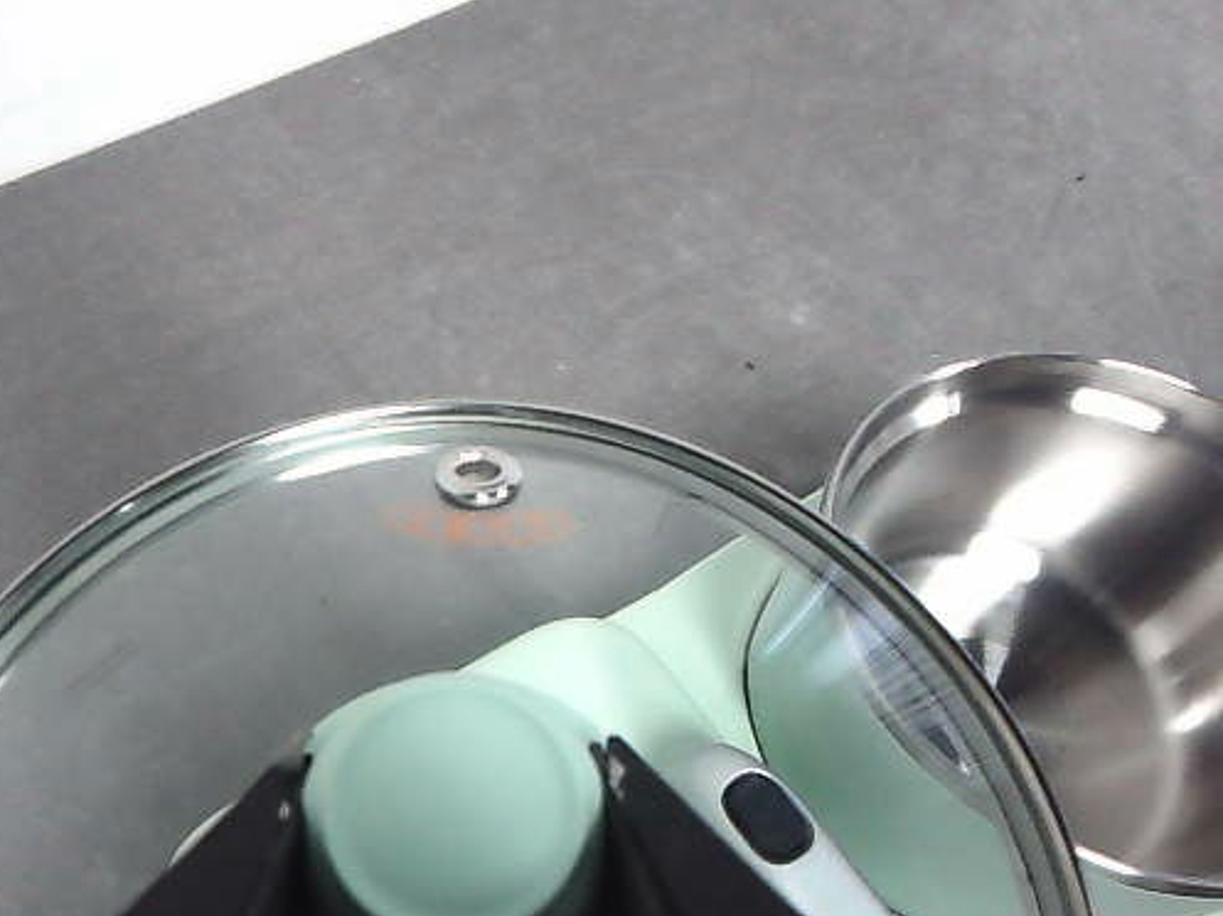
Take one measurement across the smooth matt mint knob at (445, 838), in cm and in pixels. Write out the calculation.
Real size: about 2.6 cm
Endpoints: (311, 838), (596, 838)
Size in pixels = 596 - 311 = 285 px
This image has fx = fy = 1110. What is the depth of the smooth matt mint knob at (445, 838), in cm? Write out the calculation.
Distance from the camera = focal length * real size / size in pixels = 1110 * 2.6 / 285 = 10.1 cm
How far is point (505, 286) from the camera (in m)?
0.535
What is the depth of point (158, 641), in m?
0.161
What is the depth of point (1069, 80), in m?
0.617
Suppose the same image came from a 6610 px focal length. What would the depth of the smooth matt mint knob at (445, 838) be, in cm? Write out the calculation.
Distance from the camera = focal length * real size / size in pixels = 6610 * 2.6 / 285 = 60.3 cm
